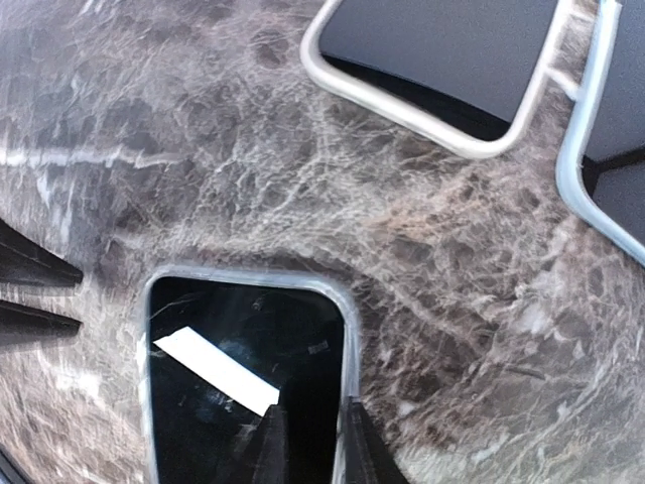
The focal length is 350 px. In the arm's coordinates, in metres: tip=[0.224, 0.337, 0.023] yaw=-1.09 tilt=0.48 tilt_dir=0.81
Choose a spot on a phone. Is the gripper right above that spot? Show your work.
Phone: pixel (243, 383)
Spot straight below the gripper: (321, 400)
Offset right in the image ≈ -0.028 m
Offset up in the image ≈ 0.003 m
Image right, in the arm's axes = (cos(yaw), sin(yaw)) = (cos(-1.09), sin(-1.09)) = (0.462, -0.887)
Image up, in the arm's axes = (-sin(yaw), cos(yaw)) = (0.887, 0.462)
Move = offset right * image right + offset up * image up = -0.028 * (0.462, -0.887) + 0.003 * (0.887, 0.462) = (-0.010, 0.026) m
Goal = tip + move = (0.224, 0.337) + (-0.010, 0.026) = (0.214, 0.363) m
Distance to move = sqrt((-0.010)^2 + 0.026^2) = 0.028 m
Lined up (within 0.02 m)? 0.028 >= 0.02, so no
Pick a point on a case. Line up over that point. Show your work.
Case: pixel (443, 51)
Spot straight below the gripper: (321, 400)
Offset right in the image ≈ 0.041 m
Offset up in the image ≈ 0.112 m
Image right, in the arm's axes = (cos(yaw), sin(yaw)) = (cos(-1.09), sin(-1.09)) = (0.462, -0.887)
Image up, in the arm's axes = (-sin(yaw), cos(yaw)) = (0.887, 0.462)
Move = offset right * image right + offset up * image up = 0.041 * (0.462, -0.887) + 0.112 * (0.887, 0.462) = (0.118, 0.015) m
Goal = tip + move = (0.224, 0.337) + (0.118, 0.015) = (0.342, 0.352) m
Distance to move = sqrt(0.118^2 + 0.015^2) = 0.119 m
Lined up already (within 0.02 m)? 0.119 >= 0.02, so no
